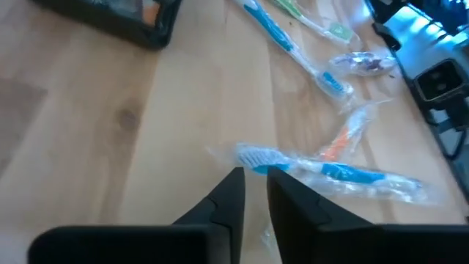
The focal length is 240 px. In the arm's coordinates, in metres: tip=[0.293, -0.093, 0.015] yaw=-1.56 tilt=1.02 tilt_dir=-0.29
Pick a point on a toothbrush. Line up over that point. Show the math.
Toothbrush: at (339, 91)
Spot straight below the gripper: (233, 194)
Gap right in the picture ≈ 0.093 m
Gap up in the picture ≈ 0.101 m
Picture right, in the arm's axes = (cos(yaw), sin(yaw)) = (cos(-1.56), sin(-1.56)) = (0.011, -1.000)
Picture up, in the arm's axes = (-sin(yaw), cos(yaw)) = (1.000, 0.011)
Move = gap right * picture right + gap up * picture up = 0.093 * (0.011, -1.000) + 0.101 * (1.000, 0.011) = (0.102, -0.092) m
New position = tip + move = (0.293, -0.093) + (0.102, -0.092) = (0.395, -0.185) m
Distance to move = sqrt(0.102^2 + (-0.092)^2) = 0.137 m
Already lined up (within 0.02 m)? 0.137 >= 0.02, so no
